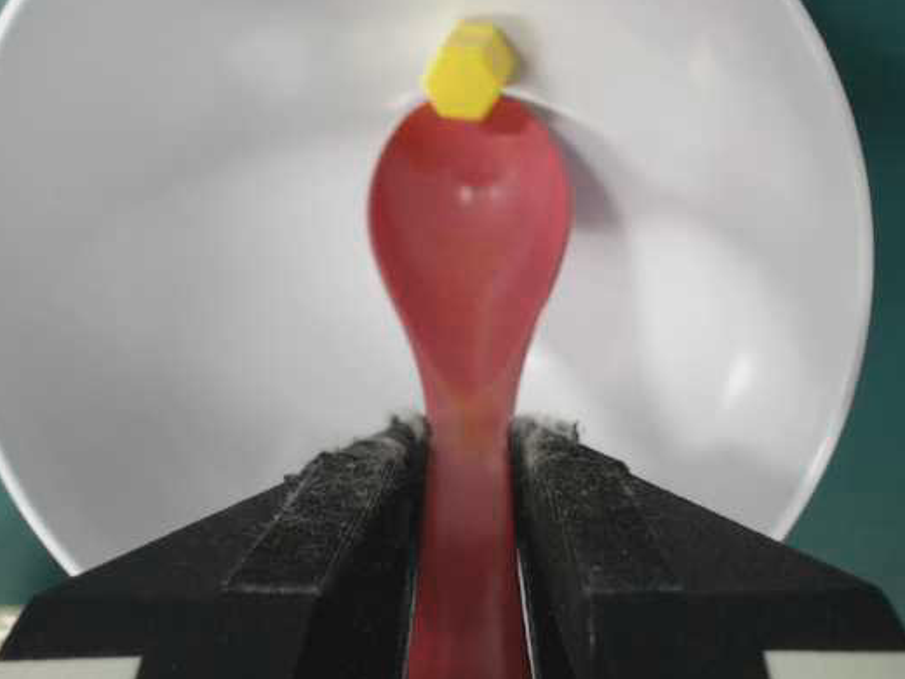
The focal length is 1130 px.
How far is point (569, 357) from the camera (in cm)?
23.8
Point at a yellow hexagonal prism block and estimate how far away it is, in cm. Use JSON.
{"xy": [470, 67], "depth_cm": 20.5}
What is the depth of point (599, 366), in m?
0.23
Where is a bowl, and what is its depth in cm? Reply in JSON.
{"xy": [147, 312], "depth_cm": 22.7}
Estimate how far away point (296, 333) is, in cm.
24.3
